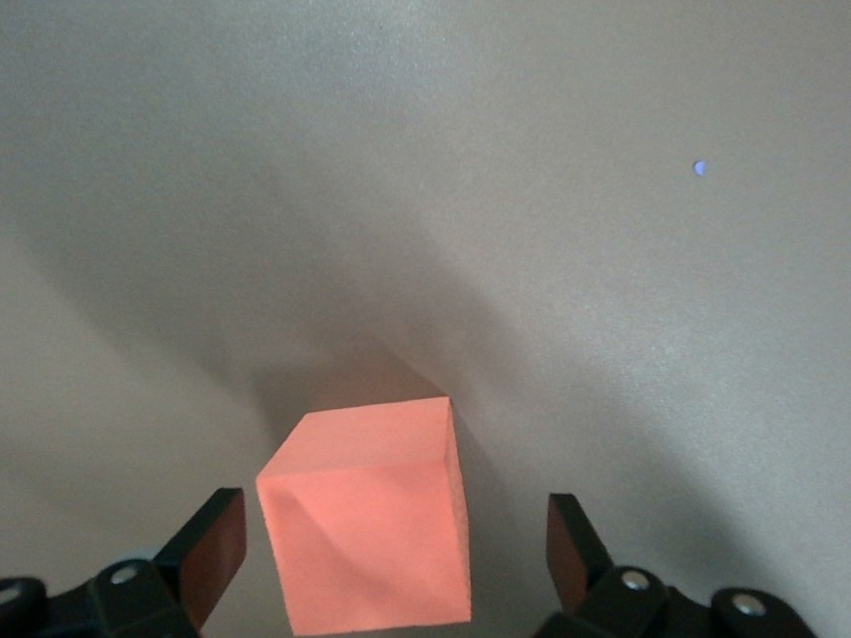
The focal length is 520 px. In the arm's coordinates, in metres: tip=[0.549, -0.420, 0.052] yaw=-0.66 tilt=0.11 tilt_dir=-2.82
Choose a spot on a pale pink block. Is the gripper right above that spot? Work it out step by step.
Pale pink block: at (362, 491)
Going straight down, the gripper lands at: (397, 519)
Error right in the image ≈ -0.010 m
Error up in the image ≈ 0.011 m
Image right, in the arm's axes = (cos(yaw), sin(yaw)) = (cos(-0.66), sin(-0.66)) = (0.790, -0.613)
Image up, in the arm's axes = (-sin(yaw), cos(yaw)) = (0.613, 0.790)
Move = error right × image right + error up × image up = -0.010 × (0.790, -0.613) + 0.011 × (0.613, 0.790) = (-0.001, 0.015) m
Goal = tip + move = (0.549, -0.420) + (-0.001, 0.015) = (0.548, -0.405) m
Distance to move = √((-0.001)² + 0.015²) = 0.015 m
Lined up (within 0.02 m)? 0.015 < 0.02, so yes
